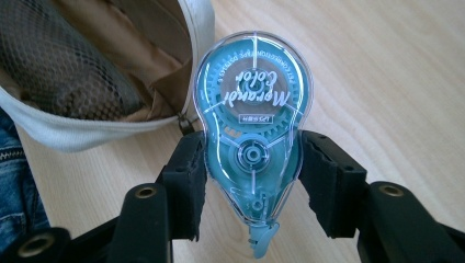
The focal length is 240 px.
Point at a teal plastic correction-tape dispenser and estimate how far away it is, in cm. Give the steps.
Location: (253, 83)
Endpoints: (206, 144), (299, 144)
Apparent size = 299 - 206 = 93 px
Real size ≈ 3.7 cm
Depth = focal length × real size / apparent size = 240 × 3.7 / 93 = 9.5 cm
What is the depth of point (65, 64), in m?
0.136
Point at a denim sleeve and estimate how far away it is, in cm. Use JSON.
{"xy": [23, 216], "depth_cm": 18.5}
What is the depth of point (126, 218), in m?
0.057
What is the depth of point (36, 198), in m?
0.188
